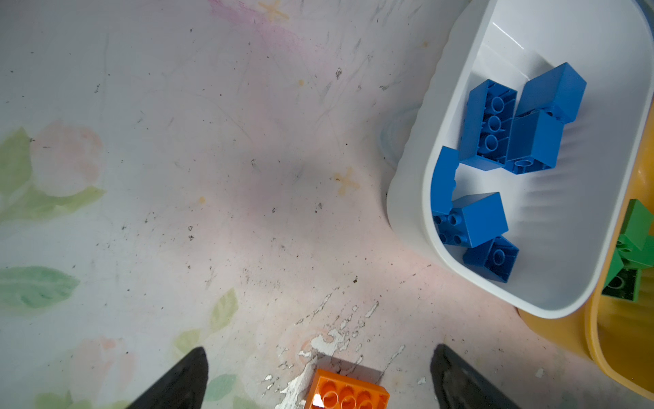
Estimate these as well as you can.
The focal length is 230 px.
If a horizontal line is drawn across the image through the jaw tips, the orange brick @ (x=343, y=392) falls below it.
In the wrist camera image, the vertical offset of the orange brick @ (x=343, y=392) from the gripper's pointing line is 108 millimeters down.
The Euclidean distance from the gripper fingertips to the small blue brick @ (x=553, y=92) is 282 millimeters.
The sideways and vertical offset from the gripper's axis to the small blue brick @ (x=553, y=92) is 209 millimeters right and 90 millimeters up.
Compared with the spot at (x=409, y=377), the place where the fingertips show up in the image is higher.
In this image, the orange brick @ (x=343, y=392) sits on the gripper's right.
